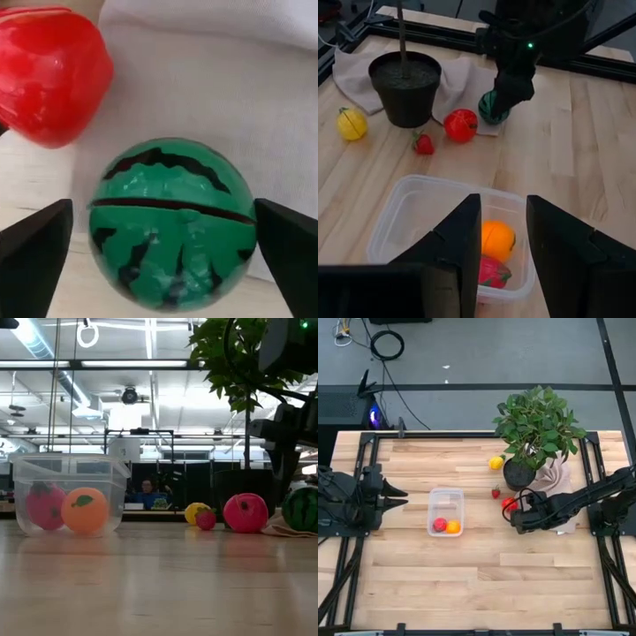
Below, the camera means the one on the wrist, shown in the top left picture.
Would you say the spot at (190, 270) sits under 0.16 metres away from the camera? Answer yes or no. Yes.
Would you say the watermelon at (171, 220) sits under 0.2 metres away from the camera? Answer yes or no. Yes.
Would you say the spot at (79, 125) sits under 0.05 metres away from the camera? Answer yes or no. No.
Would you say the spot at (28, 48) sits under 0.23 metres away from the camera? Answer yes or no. Yes.
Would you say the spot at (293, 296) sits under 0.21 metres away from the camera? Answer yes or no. Yes.
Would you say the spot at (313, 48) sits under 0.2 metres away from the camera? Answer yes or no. Yes.
